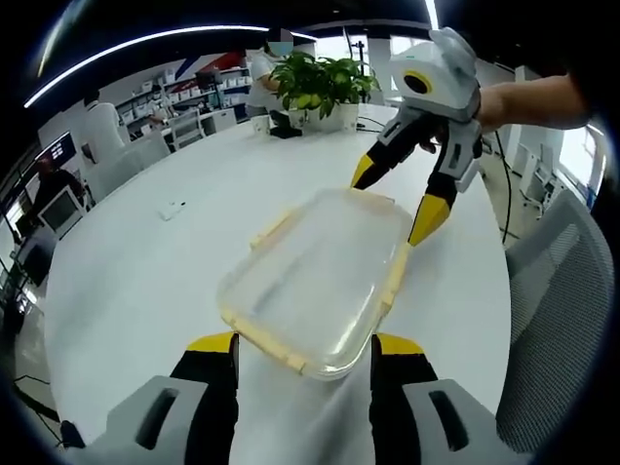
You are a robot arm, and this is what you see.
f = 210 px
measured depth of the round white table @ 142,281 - 0.222m
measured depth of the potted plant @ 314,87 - 0.553m
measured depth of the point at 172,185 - 0.458m
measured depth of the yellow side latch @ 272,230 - 0.173m
